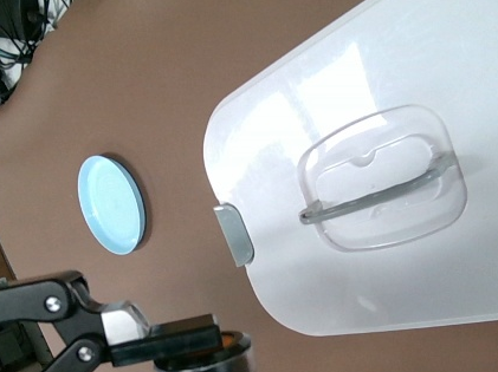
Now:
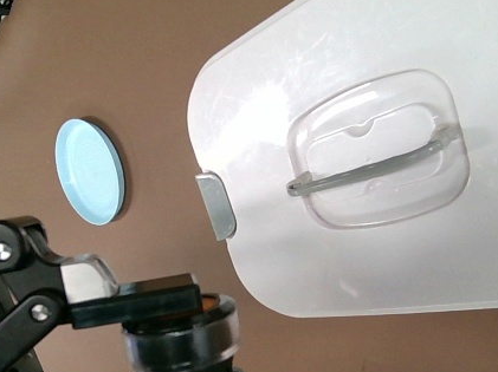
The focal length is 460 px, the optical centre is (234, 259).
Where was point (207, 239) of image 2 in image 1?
[227, 265]
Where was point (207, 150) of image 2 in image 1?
[223, 184]
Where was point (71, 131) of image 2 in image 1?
[92, 167]
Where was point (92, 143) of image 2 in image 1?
[113, 177]
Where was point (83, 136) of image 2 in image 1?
[103, 171]
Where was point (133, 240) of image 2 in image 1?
[155, 267]
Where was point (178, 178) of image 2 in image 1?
[196, 209]
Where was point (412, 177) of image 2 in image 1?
[414, 202]
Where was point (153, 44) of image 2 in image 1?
[166, 83]
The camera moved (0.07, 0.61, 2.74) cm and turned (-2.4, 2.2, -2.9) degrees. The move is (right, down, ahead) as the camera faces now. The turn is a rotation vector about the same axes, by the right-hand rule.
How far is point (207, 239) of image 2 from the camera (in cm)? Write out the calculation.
In image 1: (227, 265)
Lens distortion: small
Corrected for the turn = (227, 265) rotated by (2.4, -2.2, 2.9) degrees = (210, 245)
Disparity in y = 245 - 239 = 6 px, too small to triangulate
Estimated depth ≈ 68.2 cm
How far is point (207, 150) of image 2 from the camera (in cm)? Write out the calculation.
In image 1: (223, 184)
Lens distortion: small
Corrected for the turn = (223, 184) rotated by (2.4, -2.2, 2.9) degrees = (209, 163)
Disparity in y = 163 - 150 = 13 px
Pixels from centre = 163 - 259 = -96 px
Depth = (focal length · move down - pixels from centre · move ahead) / disparity = (460 · 0.61 - (-96) · 2.74) / 13 = (280.6 - (-263.04)) / 13 = 543.64 / 13 = 41.8 cm
